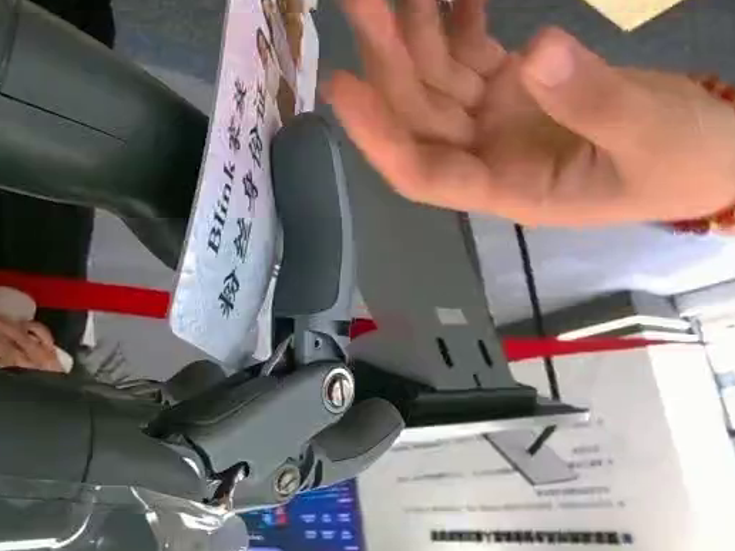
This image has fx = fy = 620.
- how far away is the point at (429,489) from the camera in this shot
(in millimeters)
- 5808 mm
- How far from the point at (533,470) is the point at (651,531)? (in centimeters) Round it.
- 329 cm
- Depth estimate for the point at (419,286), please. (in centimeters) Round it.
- 104 cm
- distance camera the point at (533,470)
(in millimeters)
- 1961 mm
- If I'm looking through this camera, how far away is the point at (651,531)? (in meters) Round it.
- 4.65 m
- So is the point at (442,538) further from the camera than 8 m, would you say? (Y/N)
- N
